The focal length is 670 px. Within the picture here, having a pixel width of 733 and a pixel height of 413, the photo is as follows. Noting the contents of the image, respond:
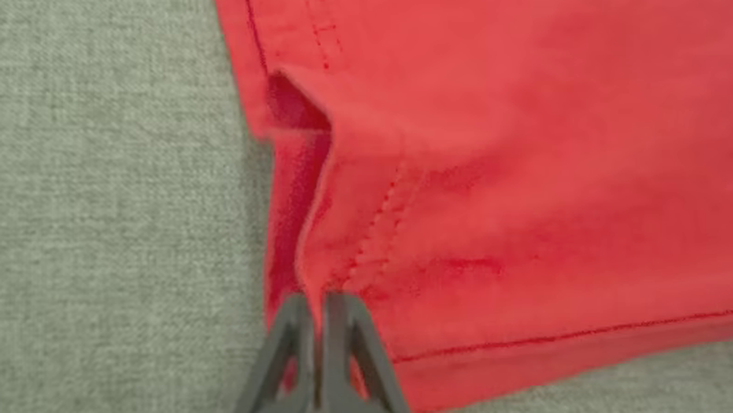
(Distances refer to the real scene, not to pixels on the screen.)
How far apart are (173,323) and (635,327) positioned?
0.087 m

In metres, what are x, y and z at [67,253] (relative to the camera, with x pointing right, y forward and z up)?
(-0.051, 0.109, -0.008)

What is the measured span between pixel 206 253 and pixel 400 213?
0.036 metres

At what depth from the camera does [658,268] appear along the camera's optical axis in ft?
0.465

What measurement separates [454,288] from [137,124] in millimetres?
67

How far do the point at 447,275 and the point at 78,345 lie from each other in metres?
0.066

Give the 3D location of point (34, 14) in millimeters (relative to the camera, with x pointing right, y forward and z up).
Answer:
(-66, 129, 39)

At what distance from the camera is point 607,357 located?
0.128 meters

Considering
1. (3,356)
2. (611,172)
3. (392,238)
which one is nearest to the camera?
(3,356)

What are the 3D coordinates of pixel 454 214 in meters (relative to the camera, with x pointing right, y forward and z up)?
(0.016, 0.128, -0.002)

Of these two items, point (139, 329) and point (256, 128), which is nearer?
point (139, 329)

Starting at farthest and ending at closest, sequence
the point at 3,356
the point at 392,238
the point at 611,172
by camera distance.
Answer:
1. the point at 611,172
2. the point at 392,238
3. the point at 3,356

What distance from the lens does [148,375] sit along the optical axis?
0.105 metres

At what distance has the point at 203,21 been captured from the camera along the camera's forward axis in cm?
13.9

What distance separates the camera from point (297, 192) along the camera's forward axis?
4.73 inches

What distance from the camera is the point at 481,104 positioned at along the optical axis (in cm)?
14.3

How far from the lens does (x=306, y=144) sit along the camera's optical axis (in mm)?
123

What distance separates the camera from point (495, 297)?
0.414 feet

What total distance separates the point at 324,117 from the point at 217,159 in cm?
2.2

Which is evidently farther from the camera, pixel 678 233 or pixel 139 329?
pixel 678 233

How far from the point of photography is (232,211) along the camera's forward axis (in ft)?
0.395

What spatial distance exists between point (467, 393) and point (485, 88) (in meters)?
0.065

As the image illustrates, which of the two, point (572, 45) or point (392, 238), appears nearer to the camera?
point (392, 238)
